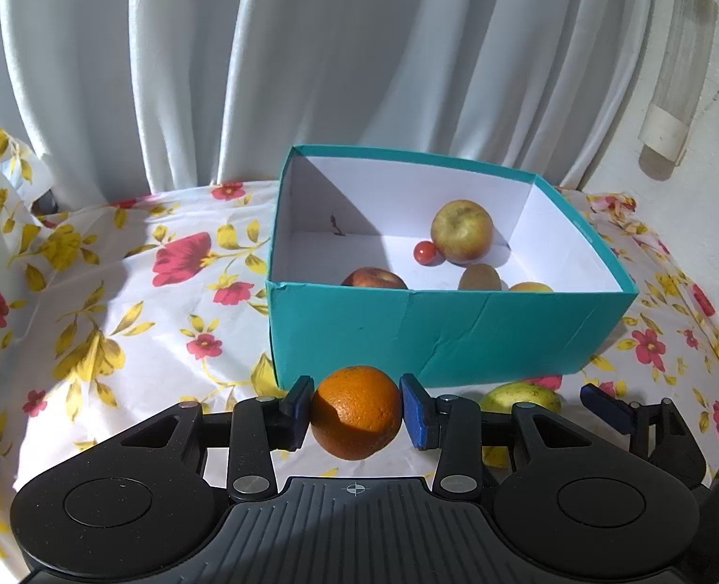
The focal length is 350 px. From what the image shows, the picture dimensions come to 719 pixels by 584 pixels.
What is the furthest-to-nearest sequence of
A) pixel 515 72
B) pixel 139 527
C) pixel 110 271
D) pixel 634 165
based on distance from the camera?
pixel 634 165 → pixel 515 72 → pixel 110 271 → pixel 139 527

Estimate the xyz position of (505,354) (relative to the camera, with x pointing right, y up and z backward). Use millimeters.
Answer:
(108, -46, -243)

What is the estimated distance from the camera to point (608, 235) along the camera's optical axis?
0.525 m

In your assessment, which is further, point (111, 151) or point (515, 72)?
point (515, 72)

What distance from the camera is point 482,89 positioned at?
444mm

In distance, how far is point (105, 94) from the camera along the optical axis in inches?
11.86

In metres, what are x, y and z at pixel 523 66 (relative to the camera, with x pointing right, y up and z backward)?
(0.250, 0.345, -0.412)

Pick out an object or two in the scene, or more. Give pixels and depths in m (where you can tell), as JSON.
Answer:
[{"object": "floral tablecloth", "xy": [119, 293], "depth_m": 0.296}, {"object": "teal box", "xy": [447, 334], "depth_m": 0.216}, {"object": "yellow fruit", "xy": [531, 286]}, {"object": "kiwi", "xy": [479, 277], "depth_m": 0.323}, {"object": "pear", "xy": [517, 397]}, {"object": "red apple", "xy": [374, 279]}]

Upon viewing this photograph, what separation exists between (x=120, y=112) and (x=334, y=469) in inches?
18.23

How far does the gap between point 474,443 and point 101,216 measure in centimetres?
47.9

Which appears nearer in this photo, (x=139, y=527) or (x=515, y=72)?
(x=139, y=527)

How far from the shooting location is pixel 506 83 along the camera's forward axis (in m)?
0.433

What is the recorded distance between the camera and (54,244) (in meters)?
0.293

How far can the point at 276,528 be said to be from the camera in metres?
0.048

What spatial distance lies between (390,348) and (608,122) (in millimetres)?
682

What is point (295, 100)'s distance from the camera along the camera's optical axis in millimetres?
388

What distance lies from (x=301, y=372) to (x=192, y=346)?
10.3cm

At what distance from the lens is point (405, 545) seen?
0.045 metres
